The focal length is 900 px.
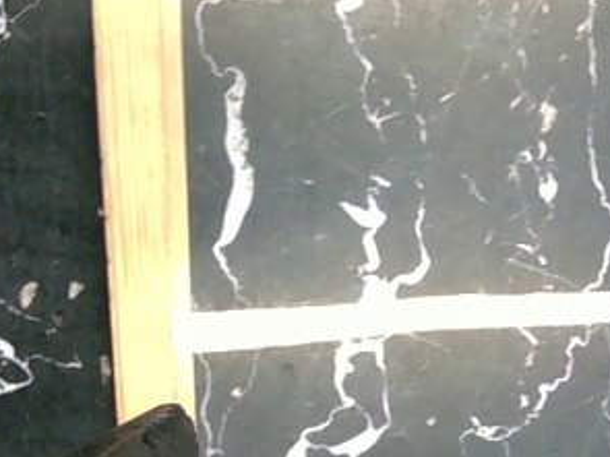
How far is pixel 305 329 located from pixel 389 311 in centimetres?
2.6

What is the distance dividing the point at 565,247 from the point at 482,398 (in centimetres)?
5.5

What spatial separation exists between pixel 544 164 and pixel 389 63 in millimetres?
56

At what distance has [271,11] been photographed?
25.0 centimetres

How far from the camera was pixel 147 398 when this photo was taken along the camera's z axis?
0.811 feet

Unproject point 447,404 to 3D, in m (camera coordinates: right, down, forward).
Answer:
(0.045, 0.056, 0.279)

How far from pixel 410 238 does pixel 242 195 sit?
0.164 ft

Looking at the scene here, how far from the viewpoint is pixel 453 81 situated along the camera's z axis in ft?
0.852

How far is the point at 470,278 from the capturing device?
0.891 feet

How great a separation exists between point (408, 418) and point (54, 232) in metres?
0.116

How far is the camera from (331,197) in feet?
0.857

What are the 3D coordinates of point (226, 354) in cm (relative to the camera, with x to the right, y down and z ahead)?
(-2.2, 3.7, 26.6)

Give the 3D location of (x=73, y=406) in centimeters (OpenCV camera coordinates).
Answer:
(-6.4, 5.0, 26.3)

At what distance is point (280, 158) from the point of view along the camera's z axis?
25.8cm

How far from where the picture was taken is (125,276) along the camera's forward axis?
24.0 centimetres

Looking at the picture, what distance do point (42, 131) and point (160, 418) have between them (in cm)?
12.9

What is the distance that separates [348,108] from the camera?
10.12 inches

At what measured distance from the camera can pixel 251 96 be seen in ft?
0.831
